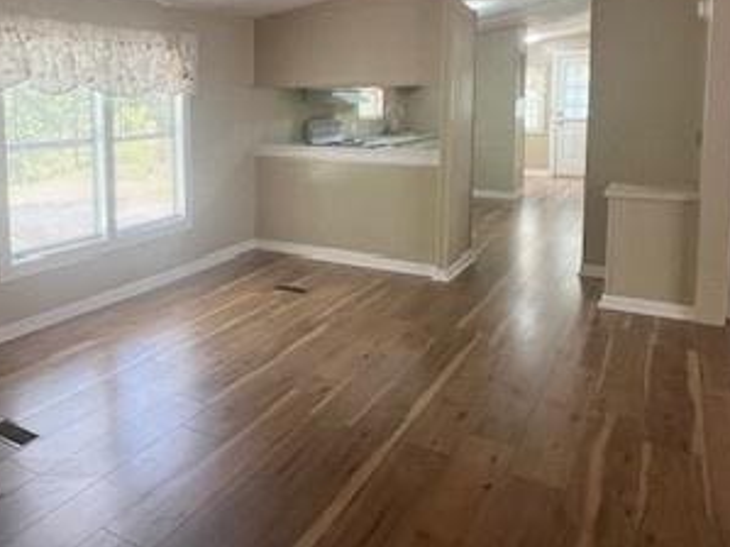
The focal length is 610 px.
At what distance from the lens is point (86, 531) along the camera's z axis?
191 cm

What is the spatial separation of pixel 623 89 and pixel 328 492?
377cm

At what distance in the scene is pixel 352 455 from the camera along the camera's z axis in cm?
246

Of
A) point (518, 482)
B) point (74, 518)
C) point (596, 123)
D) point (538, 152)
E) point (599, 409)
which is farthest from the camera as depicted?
point (538, 152)

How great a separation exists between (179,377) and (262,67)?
3.02m

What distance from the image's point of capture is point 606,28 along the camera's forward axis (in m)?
4.62

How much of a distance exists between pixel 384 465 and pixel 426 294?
211 cm

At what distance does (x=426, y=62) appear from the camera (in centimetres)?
443

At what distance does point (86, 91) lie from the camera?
3.42m

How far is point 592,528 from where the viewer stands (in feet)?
7.28

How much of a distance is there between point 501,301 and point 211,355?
2.03 meters

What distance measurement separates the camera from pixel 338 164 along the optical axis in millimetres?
4944

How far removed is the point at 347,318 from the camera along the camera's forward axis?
153 inches

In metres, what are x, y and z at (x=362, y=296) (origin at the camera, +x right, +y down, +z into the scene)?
(-0.07, 0.12, 4.31)

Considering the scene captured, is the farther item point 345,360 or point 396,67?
point 396,67

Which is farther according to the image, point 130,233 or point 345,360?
point 130,233

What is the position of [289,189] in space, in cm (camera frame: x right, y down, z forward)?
(-69, -75, 517)

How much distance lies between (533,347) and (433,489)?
1.49 m

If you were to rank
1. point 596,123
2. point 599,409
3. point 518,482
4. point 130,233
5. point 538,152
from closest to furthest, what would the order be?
point 518,482 → point 599,409 → point 130,233 → point 596,123 → point 538,152

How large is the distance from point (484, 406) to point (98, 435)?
163cm

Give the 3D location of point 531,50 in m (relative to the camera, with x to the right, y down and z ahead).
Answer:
(2.54, -3.63, 9.92)

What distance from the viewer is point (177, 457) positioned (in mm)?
2318
